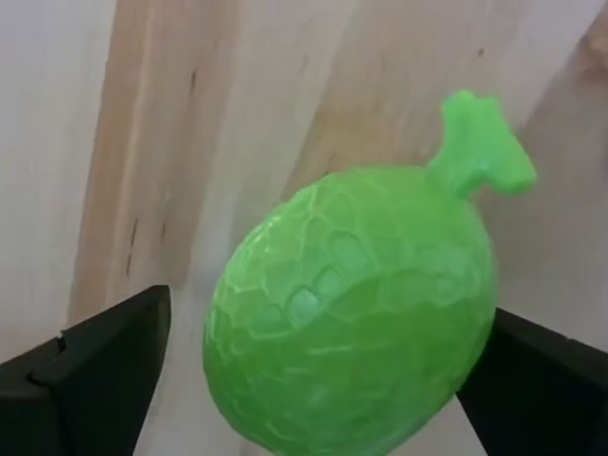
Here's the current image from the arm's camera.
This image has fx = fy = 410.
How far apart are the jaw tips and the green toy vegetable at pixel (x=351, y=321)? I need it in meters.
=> 0.042 meters
